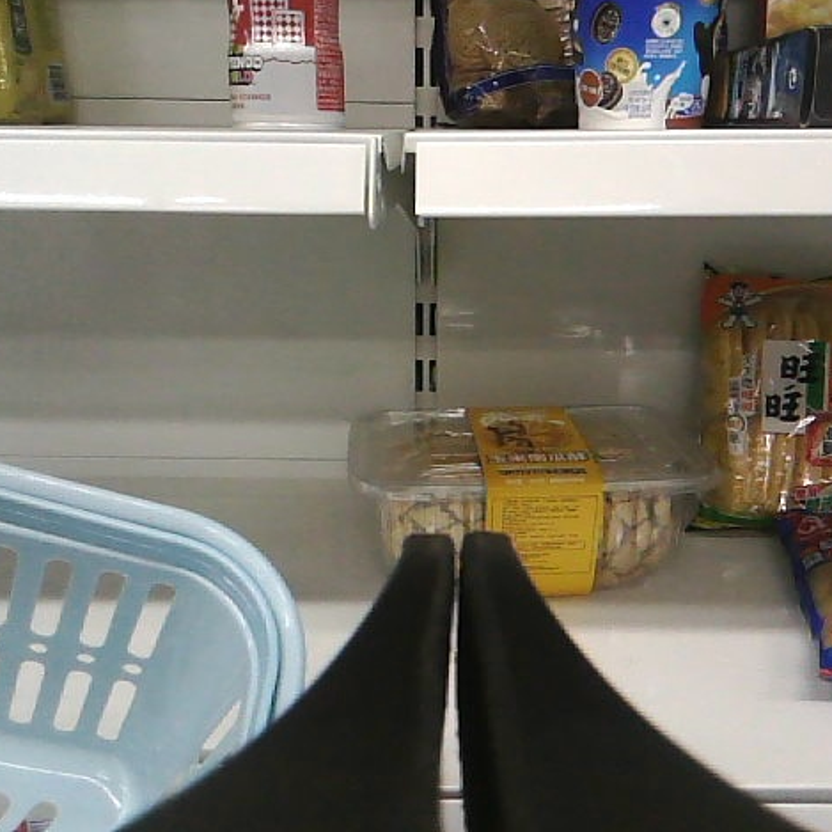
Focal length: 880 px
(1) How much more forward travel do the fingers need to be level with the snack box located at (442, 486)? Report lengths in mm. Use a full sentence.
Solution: Depth-wise, along the approach, the snack box located at (442, 486) lies in front of the fingers by 377 mm.
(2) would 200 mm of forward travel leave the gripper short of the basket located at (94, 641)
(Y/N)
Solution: N
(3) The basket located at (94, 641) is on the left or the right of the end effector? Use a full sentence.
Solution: In this image, the basket located at (94, 641) sits on the gripper's left.
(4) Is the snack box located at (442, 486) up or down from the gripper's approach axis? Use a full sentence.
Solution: In gripper coordinates, the vertical direction toward the snack box located at (442, 486) is down.
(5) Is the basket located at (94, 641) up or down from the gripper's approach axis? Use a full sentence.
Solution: For pointing at the basket located at (94, 641), the required vertical shift in gripper coordinates is down.
